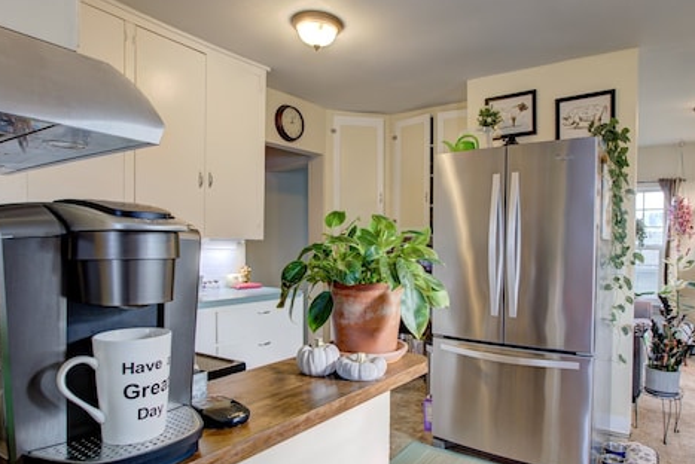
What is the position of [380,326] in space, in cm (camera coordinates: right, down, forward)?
(8, 22, 109)

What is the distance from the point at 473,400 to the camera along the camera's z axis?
256cm

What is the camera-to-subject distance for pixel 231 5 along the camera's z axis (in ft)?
8.31

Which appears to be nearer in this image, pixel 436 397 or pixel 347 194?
pixel 436 397

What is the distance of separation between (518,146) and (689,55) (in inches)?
59.7

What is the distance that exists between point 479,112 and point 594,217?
51.0 inches

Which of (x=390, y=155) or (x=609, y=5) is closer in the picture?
(x=609, y=5)

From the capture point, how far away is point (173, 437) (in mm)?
673

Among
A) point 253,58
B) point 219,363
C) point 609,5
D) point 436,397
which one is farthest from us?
point 253,58

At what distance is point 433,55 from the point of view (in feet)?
9.87

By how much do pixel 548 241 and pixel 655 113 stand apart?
9.29ft

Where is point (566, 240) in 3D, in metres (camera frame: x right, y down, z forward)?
(1.14, 0.04, 2.28)

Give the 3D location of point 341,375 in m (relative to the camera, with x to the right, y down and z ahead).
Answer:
(-0.01, 0.32, 1.03)

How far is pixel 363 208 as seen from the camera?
14.2 ft

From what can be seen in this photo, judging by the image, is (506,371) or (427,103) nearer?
(506,371)

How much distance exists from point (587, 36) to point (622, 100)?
0.48m

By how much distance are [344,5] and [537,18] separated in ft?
3.46

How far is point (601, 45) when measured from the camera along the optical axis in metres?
2.72

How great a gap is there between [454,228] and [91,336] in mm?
2223

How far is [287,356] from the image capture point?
3.37 metres

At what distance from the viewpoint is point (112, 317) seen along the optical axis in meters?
0.72

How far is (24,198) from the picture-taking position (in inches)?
95.8

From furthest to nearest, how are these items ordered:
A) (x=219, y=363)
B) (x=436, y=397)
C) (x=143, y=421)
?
(x=436, y=397)
(x=219, y=363)
(x=143, y=421)
